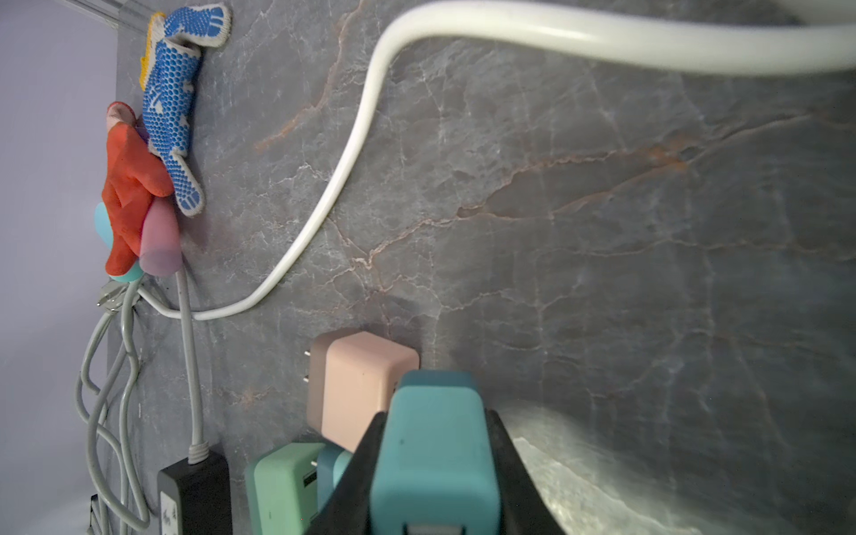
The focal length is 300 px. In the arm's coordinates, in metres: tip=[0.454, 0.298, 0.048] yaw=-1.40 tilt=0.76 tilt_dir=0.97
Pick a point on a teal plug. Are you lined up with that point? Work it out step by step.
Teal plug: at (435, 467)
Going straight down, the gripper lands at: (474, 393)
Gap right in the picture: about 0.021 m (measured in the arm's xy plane; from this camera angle, the point appears left of the landing spot)
Gap up in the picture: about 0.011 m (measured in the arm's xy plane; from this camera angle, the point appears below the landing spot)
Picture right, in the arm's axes = (cos(yaw), sin(yaw)) = (cos(-1.40), sin(-1.40)) = (0.170, -0.985)
Picture up, in the arm's axes = (-sin(yaw), cos(yaw)) = (0.985, 0.170)
Move = gap right * picture right + gap up * picture up = 0.021 * (0.170, -0.985) + 0.011 * (0.985, 0.170) = (0.014, -0.019) m
Goal = tip + move = (0.454, 0.298) + (0.014, -0.019) = (0.468, 0.279) m
Length of the move = sqrt(0.014^2 + (-0.019)^2) = 0.024 m
Lined up (within 0.02 m)? 0.024 >= 0.02, so no
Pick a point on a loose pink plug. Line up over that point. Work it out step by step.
Loose pink plug: at (366, 384)
Going straight down, the gripper lands at: (474, 393)
Gap right in the picture: about -0.035 m
Gap up in the picture: about 0.004 m
Picture right, in the arm's axes = (cos(yaw), sin(yaw)) = (cos(-1.40), sin(-1.40)) = (0.170, -0.985)
Picture up, in the arm's axes = (-sin(yaw), cos(yaw)) = (0.985, 0.170)
Move = gap right * picture right + gap up * picture up = -0.035 * (0.170, -0.985) + 0.004 * (0.985, 0.170) = (-0.002, 0.035) m
Goal = tip + move = (0.454, 0.298) + (-0.002, 0.035) = (0.452, 0.333) m
Length of the move = sqrt((-0.002)^2 + 0.035^2) = 0.035 m
Already lined up (within 0.02 m)? 0.035 >= 0.02, so no
